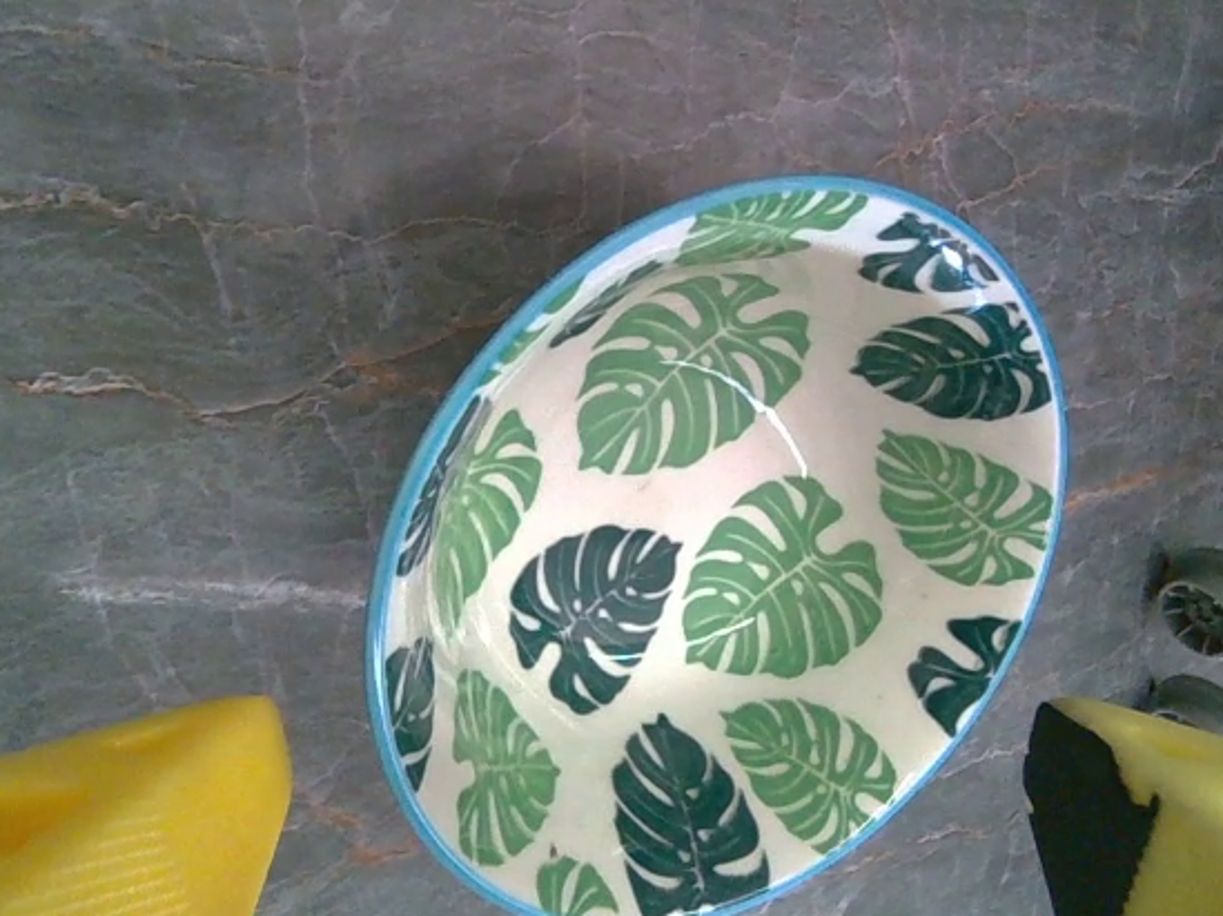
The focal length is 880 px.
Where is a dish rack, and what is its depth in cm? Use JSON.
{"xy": [1217, 600], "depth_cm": 26.3}
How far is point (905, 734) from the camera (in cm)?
16.6
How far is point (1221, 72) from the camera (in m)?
0.227
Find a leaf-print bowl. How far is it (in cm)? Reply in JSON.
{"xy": [722, 533], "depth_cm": 18.2}
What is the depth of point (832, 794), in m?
0.163
